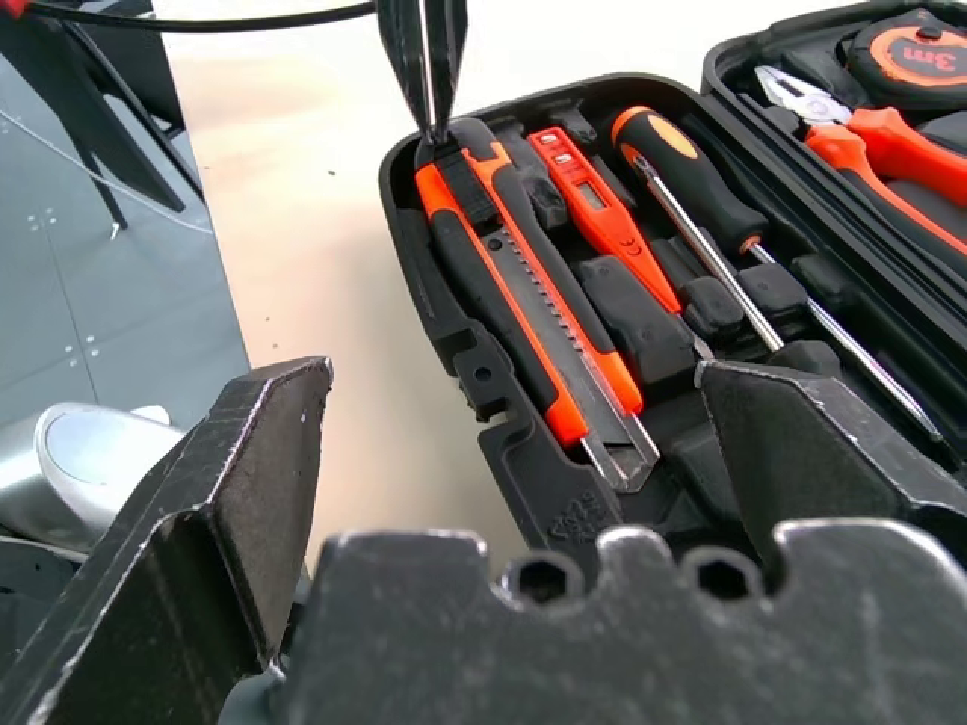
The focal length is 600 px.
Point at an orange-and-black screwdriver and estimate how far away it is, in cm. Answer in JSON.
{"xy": [499, 256], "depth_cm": 20.3}
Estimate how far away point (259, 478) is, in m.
0.07
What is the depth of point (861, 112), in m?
0.24
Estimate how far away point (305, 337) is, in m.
0.23
